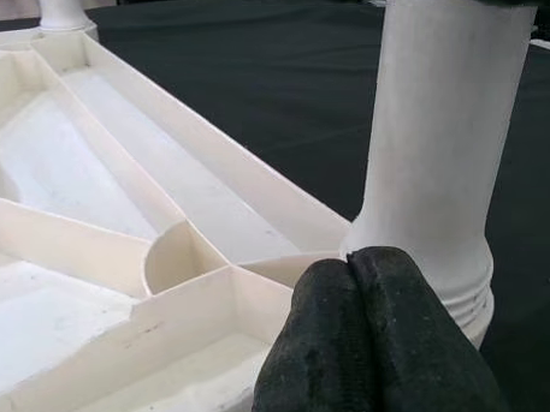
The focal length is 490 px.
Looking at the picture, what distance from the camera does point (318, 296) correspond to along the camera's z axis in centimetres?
7.5

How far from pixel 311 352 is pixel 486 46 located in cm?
7.7

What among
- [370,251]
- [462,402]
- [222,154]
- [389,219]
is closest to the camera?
[462,402]

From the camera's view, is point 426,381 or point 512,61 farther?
point 512,61

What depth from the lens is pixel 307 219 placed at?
0.660ft

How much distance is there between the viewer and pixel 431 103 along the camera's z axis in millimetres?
111

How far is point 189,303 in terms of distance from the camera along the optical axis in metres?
0.144

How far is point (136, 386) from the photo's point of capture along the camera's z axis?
0.138 metres

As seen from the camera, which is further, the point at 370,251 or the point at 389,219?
the point at 389,219

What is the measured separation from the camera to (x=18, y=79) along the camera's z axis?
39.6cm

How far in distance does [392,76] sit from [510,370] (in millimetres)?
111

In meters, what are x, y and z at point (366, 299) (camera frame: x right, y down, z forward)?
(0.014, 0.015, 0.076)

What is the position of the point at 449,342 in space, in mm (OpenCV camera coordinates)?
(23, 18, 63)

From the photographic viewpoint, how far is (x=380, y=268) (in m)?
0.082

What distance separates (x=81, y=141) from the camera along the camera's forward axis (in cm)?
30.8

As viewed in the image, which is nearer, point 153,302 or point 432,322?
point 432,322

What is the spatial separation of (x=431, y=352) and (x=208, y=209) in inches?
7.34

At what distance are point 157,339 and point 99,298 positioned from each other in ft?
0.184

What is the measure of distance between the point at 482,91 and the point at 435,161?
0.019 metres

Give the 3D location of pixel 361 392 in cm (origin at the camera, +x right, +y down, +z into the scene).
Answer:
(1.1, 2.3, 5.9)

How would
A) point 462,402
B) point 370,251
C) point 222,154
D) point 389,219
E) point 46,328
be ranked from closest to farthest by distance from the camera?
point 462,402, point 370,251, point 389,219, point 46,328, point 222,154

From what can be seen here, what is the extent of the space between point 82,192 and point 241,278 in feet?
0.464

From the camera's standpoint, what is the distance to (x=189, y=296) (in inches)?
5.67
